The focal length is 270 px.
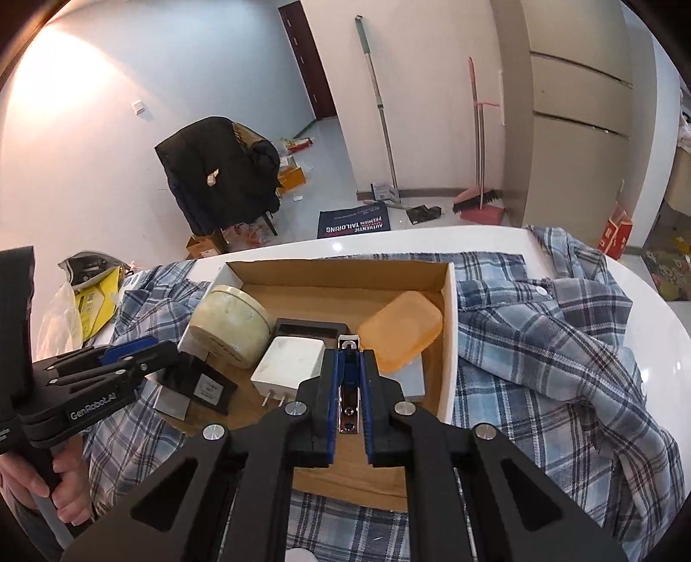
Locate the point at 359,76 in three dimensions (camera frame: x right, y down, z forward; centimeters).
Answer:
(8.0, -110.7, 105.8)

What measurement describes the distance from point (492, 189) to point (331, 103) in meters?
3.220

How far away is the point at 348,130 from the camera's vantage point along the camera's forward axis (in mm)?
1345

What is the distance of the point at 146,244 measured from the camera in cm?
141.6

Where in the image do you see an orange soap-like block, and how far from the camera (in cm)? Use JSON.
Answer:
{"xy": [399, 330], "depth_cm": 17.9}

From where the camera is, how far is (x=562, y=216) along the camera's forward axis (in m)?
0.893

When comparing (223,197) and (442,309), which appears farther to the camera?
(223,197)

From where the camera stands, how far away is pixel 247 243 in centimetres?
175.1

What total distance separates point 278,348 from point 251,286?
12.1 centimetres

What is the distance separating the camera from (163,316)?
28.8cm

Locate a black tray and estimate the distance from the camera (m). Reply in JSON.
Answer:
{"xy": [310, 330], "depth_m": 0.225}

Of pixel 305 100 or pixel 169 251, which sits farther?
pixel 305 100

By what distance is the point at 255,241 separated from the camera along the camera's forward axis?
1686 mm

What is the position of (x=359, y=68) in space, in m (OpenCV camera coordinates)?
(0.081, -1.133, 1.023)

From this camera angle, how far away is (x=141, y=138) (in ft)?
3.950

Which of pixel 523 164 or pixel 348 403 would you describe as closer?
pixel 348 403

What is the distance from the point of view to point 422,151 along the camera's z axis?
131.1 centimetres

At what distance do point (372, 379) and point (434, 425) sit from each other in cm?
3.1

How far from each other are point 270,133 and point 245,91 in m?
0.636
